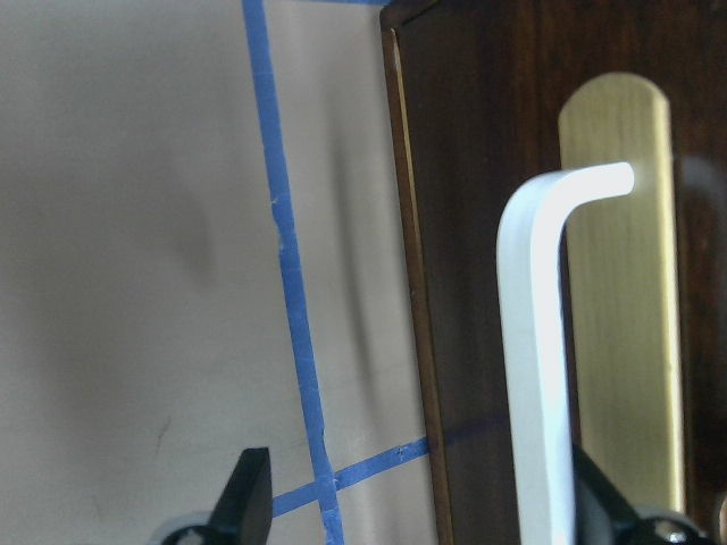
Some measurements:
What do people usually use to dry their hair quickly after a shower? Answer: A hair dryer
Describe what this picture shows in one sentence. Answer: A gripper reaches in close to a white handle on a gold-coloured plate fixed to a dark wooden surface, beside a pale surface marked with blue tape.
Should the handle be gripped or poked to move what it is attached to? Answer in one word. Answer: Gripped
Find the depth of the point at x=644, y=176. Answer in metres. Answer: 0.140 meters.
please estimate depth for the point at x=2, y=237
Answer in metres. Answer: 0.201 meters.
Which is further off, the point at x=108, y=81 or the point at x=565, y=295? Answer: The point at x=108, y=81.
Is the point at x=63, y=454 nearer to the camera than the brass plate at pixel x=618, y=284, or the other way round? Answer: The brass plate at pixel x=618, y=284.
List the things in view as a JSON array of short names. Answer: ["white handle", "gold-coloured plate", "dark wooden panel", "blue tape", "pale surface", "black gripper fingers"]
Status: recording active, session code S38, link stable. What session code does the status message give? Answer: S38
